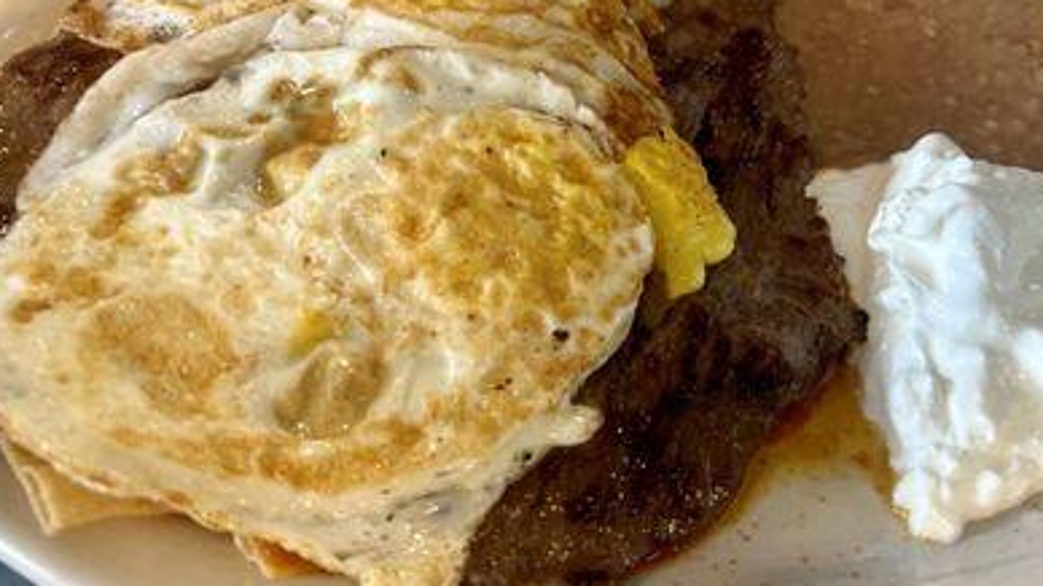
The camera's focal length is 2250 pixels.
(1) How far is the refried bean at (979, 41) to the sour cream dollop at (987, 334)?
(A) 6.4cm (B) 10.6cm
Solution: (B) 10.6cm
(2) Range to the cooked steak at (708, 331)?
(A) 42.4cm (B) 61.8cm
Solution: (A) 42.4cm
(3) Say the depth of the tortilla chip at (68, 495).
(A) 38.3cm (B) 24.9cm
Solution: (A) 38.3cm
